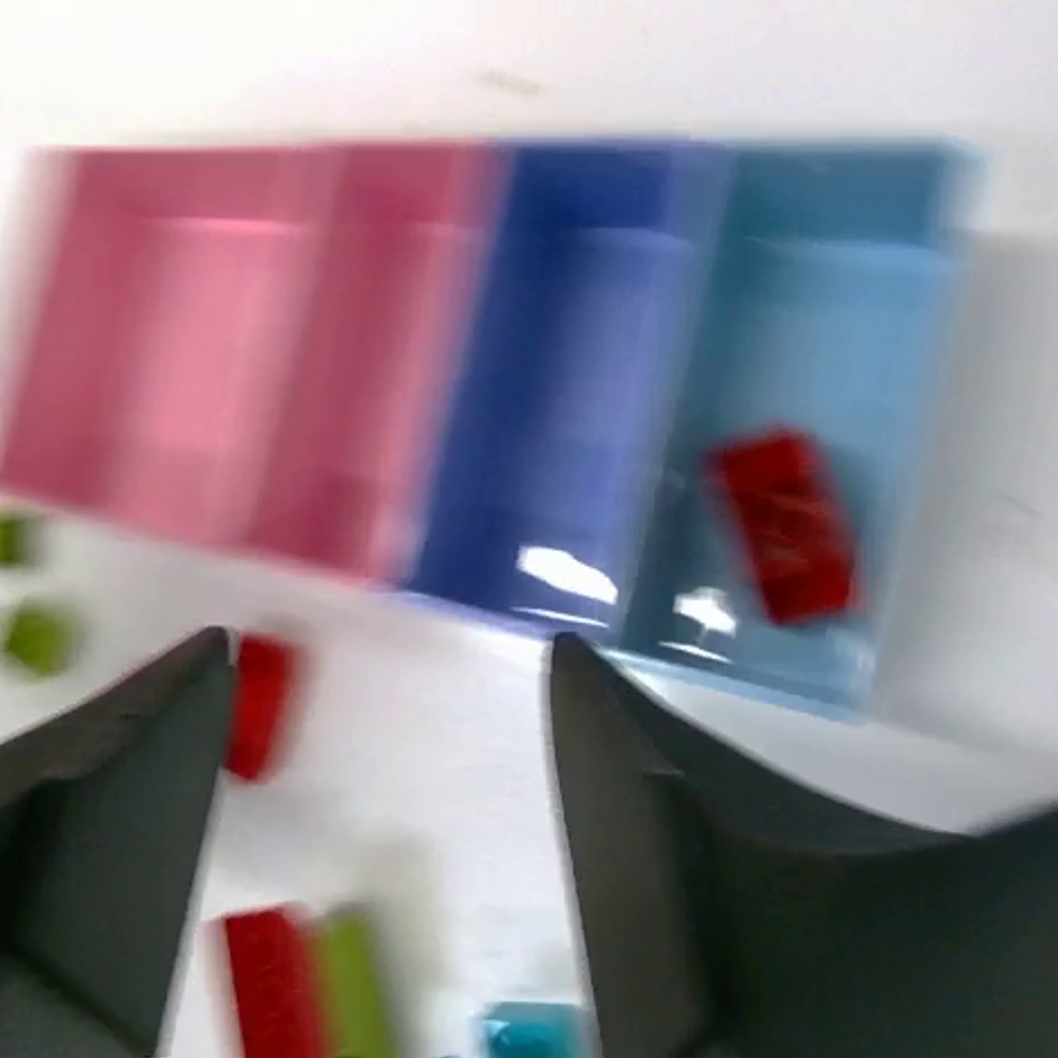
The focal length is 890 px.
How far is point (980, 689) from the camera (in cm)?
28.8
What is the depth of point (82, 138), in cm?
52.1
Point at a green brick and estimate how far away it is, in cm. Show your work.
Position in the image: (37, 630)
Edge pixels: (3, 634), (75, 642)
Size in the image = √((75 - 3)² + (642 - 634)²) = 72 px
Physical size ≈ 3.8 cm
Distance = focal length · physical size / size in the image = 890 · 3.8 / 72 = 47.0 cm
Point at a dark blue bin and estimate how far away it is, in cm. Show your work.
Position in the image: (605, 224)
Edge pixels: (509, 617), (624, 143)
Size in the image = √((624 - 509)² + (617 - 143)²) = 488 px
Physical size ≈ 17.9 cm
Distance = focal length · physical size / size in the image = 890 · 17.9 / 488 = 32.6 cm
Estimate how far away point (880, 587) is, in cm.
29.7
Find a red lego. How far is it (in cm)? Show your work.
Position in the image: (786, 508)
Edge pixels: (756, 439), (822, 614)
Size in the image = √((822 - 756)² + (614 - 439)²) = 187 px
Physical size ≈ 6.2 cm
Distance = focal length · physical size / size in the image = 890 · 6.2 / 187 = 29.5 cm
